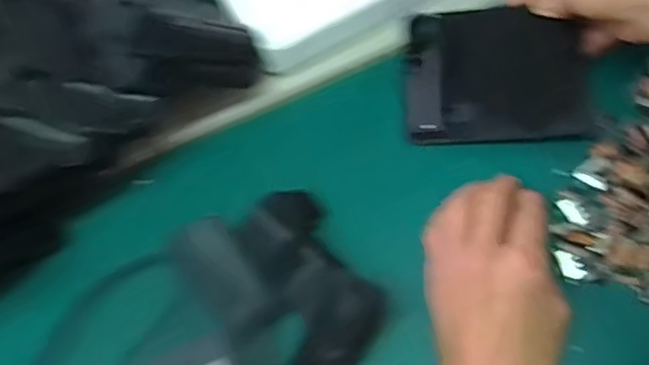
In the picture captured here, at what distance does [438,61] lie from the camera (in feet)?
1.493

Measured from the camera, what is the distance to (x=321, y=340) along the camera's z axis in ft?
1.183

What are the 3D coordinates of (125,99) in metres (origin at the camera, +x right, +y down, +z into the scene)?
(-0.120, -0.053, 0.407)

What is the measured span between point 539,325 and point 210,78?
27.4 centimetres

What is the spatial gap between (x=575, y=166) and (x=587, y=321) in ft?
0.395

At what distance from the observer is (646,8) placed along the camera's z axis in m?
0.368

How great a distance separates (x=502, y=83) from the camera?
453mm

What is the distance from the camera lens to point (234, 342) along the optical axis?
0.388 metres

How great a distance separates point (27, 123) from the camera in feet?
1.267

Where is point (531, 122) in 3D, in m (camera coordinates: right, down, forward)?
(0.152, -0.044, 0.446)

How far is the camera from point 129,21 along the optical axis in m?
0.411

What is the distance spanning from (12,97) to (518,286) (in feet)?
1.006

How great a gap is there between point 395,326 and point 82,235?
0.794 feet

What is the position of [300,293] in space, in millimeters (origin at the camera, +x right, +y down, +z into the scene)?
(-11, 62, 381)

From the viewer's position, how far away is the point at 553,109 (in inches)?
17.55

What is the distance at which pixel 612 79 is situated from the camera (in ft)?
1.448
